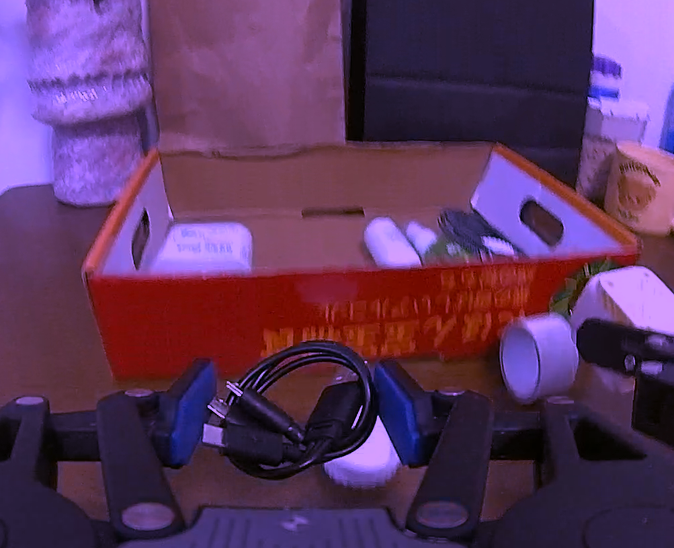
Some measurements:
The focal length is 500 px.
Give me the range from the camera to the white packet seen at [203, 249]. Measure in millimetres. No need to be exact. Approx. 312mm
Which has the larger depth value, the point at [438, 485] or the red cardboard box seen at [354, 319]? The red cardboard box seen at [354, 319]
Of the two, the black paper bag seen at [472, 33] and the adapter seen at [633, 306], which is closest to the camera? The adapter
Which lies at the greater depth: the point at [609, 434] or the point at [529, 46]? The point at [529, 46]
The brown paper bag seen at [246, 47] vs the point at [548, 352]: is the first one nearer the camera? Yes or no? No
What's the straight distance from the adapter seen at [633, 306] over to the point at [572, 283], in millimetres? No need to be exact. Approx. 104mm
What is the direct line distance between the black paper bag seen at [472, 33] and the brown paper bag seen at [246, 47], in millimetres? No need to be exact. Approx. 230mm
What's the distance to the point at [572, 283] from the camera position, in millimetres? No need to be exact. Approx. 280mm
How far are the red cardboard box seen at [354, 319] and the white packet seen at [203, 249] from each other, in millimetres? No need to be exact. Approx. 113mm
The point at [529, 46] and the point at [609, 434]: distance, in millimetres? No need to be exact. Approx. 478mm
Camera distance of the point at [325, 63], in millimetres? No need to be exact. Approx. 489mm
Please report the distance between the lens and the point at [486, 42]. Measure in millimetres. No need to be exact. Approx. 452mm
